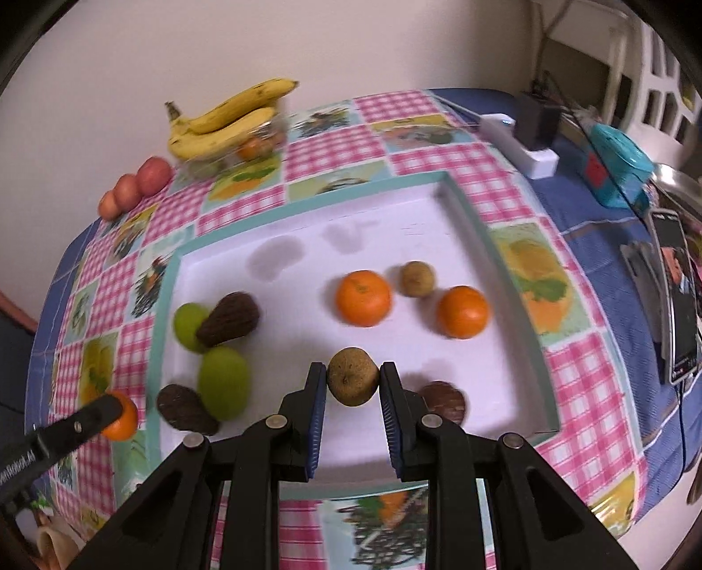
camera-nearest of the brown kiwi-like fruit at (353, 377) and the spot at pixel (163, 148) = brown kiwi-like fruit at (353, 377)
the spot at pixel (247, 411) camera distance (cm) = 17.6
range the spot at pixel (283, 304) to the spot at pixel (462, 443) (cm) = 18.0
pixel of the white power strip = (516, 147)
tray pixel = (395, 209)
